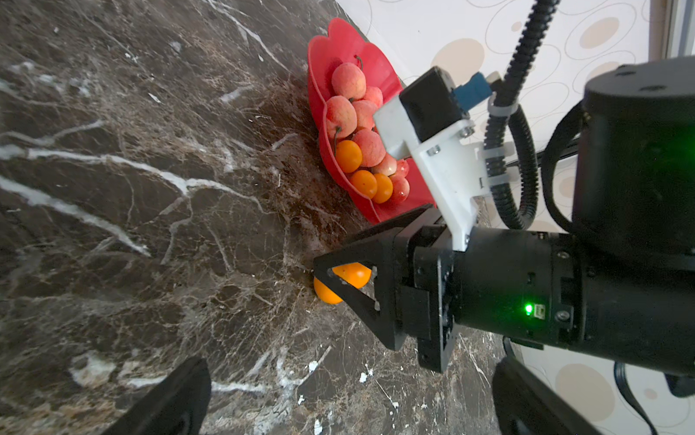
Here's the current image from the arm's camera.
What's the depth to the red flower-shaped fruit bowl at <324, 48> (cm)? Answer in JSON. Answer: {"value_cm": 28.9}
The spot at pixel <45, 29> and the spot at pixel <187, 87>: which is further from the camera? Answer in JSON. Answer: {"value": "spot at pixel <187, 87>"}
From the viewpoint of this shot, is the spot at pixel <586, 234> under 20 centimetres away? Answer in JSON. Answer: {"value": true}
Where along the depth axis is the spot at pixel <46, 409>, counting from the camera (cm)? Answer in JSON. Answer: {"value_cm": 12.6}
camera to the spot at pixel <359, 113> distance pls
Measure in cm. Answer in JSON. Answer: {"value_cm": 33.3}
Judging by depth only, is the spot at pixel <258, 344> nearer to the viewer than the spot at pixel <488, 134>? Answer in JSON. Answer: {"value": false}
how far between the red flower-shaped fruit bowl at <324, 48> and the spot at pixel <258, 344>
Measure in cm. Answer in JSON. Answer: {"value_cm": 25.7}
